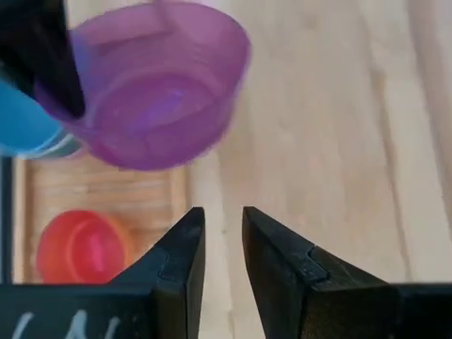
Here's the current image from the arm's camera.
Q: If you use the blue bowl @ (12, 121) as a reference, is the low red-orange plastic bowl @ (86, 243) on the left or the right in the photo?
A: right
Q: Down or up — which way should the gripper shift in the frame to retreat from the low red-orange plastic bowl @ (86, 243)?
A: up
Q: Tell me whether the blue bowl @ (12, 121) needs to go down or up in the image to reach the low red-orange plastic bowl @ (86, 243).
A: down
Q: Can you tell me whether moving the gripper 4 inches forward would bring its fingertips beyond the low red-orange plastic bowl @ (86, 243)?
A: no
